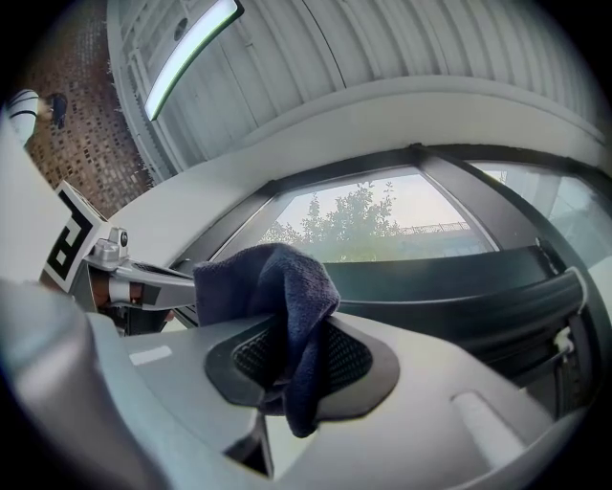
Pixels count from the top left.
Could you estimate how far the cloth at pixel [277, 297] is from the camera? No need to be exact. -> 10 centimeters
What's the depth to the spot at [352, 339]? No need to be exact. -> 6 centimeters
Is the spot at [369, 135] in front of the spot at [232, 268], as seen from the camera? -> no
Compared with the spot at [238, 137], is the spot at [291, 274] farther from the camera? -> no
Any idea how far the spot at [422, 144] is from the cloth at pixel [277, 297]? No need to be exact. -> 95 centimeters
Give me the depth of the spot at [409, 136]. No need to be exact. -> 56 centimeters
